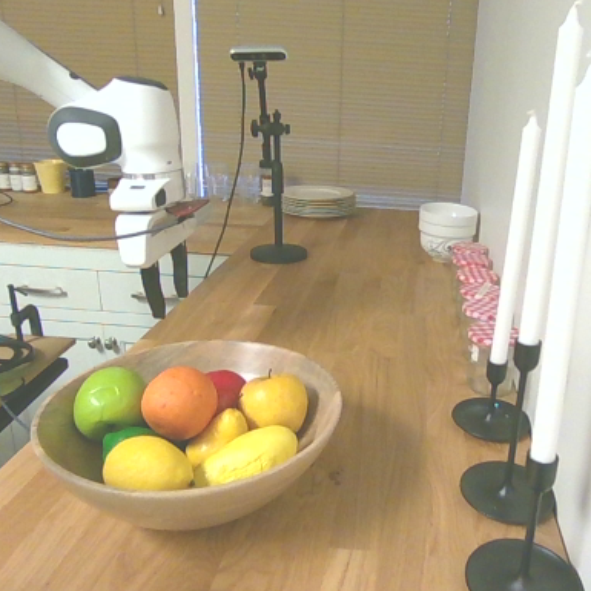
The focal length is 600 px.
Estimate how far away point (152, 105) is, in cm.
83.4
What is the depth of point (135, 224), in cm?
83.0
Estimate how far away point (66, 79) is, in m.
0.926
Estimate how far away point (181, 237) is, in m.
0.964
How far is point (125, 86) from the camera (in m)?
0.825
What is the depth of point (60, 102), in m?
0.937
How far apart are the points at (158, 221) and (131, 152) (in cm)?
10.5
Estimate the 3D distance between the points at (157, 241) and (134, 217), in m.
0.057
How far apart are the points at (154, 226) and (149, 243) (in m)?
0.032
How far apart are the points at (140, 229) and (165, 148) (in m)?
0.125
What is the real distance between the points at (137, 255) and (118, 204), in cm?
7.4
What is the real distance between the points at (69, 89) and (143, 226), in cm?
28.7
